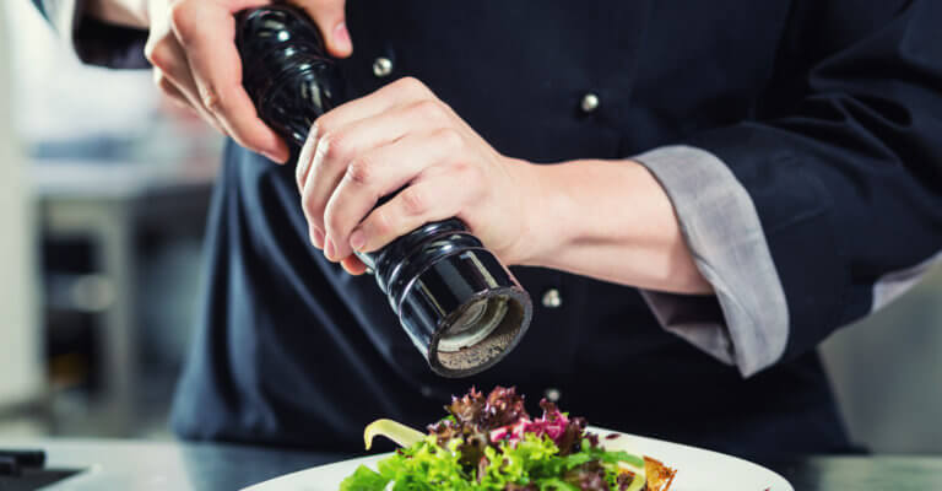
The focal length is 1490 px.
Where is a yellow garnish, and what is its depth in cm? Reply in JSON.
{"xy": [391, 433], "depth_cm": 78.4}
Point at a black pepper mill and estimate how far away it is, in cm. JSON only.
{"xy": [412, 263], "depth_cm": 72.3}
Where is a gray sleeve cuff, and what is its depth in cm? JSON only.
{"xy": [721, 264], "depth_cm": 88.2}
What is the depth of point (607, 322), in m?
0.99
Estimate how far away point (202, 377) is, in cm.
109.6
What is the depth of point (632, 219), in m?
0.87
